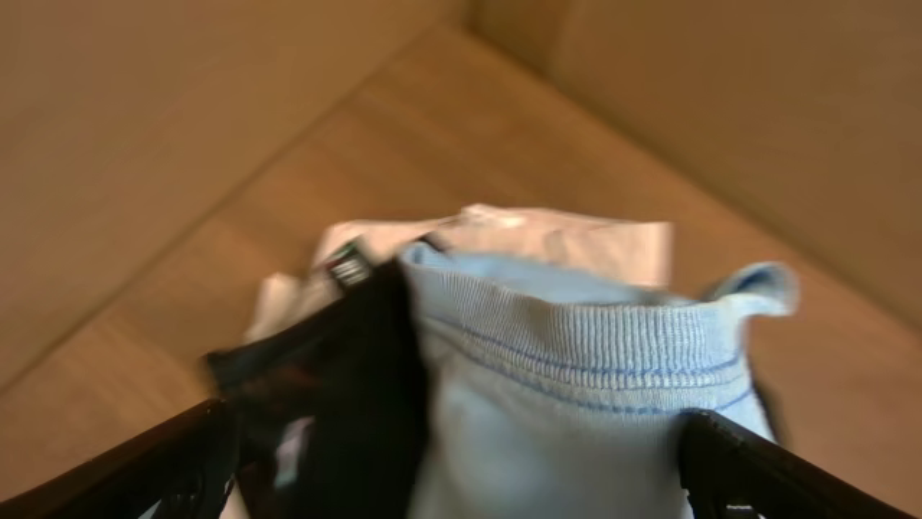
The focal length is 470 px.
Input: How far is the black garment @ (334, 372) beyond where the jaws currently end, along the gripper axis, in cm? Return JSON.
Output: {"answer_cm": 9.6}
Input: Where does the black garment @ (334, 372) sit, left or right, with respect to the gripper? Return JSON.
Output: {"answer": "left"}
